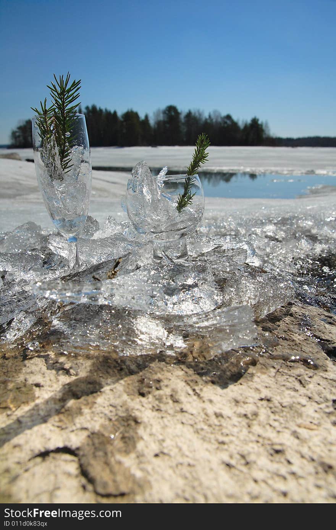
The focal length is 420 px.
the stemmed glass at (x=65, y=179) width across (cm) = 5.7
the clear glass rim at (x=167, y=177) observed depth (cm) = 50.7
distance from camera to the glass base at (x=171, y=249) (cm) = 51.5
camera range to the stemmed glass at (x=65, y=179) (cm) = 43.8
